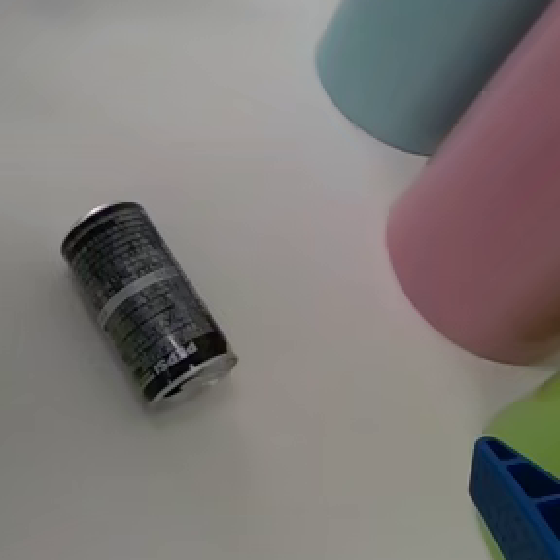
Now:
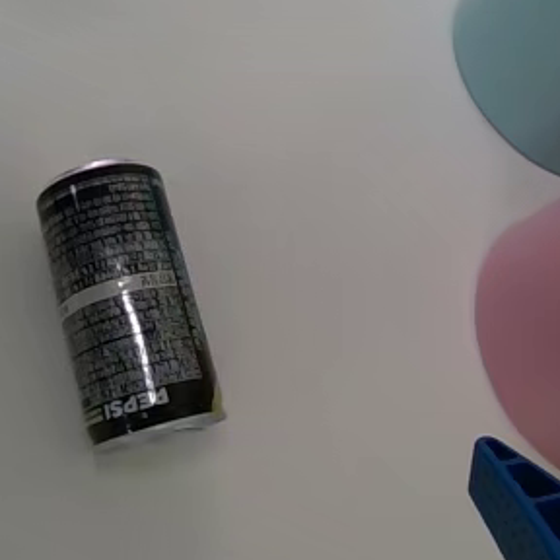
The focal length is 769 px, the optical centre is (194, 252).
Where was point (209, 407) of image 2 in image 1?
[224, 349]
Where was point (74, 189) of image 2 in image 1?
[89, 229]
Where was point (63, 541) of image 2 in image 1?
[145, 481]
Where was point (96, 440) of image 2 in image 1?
[149, 398]
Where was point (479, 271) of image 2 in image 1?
[385, 232]
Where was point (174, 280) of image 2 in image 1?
[176, 272]
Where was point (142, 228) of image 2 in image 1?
[144, 242]
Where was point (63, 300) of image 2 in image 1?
[101, 307]
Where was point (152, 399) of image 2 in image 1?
[185, 352]
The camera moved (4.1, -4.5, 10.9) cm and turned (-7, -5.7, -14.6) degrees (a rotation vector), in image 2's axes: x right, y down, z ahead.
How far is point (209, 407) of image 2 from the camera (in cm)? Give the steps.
In image 1: (224, 349)
Lens distortion: small
With the camera's turn undone = (224, 349) rotated by (7, 5.7, 14.6) degrees = (286, 270)
Parallax in y = 270 - 407 = -137 px
Pixels from centre = 270 - 252 = 18 px
Depth = (focal length * move down - pixels from centre * move ahead) / parallax = (769 * (-4.5) - 18 * 10.9) / (-137) = (-3460.5 - 196.2) / (-137) = -3656.7 / (-137) = 26.7 cm
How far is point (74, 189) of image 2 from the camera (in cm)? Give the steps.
In image 1: (89, 229)
Lens distortion: small
With the camera's turn undone = (89, 229) rotated by (7, 5.7, 14.6) degrees = (186, 119)
Parallax in x = 186 - 74 = 112 px
Pixels from centre = 186 - 194 = -8 px
Depth = (focal length * move right - pixels from centre * move ahead) / parallax = (769 * 4.1 - (-8) * 10.9) / 112 = (3152.9 - (-87.2)) / 112 = 3240.1 / 112 = 28.9 cm
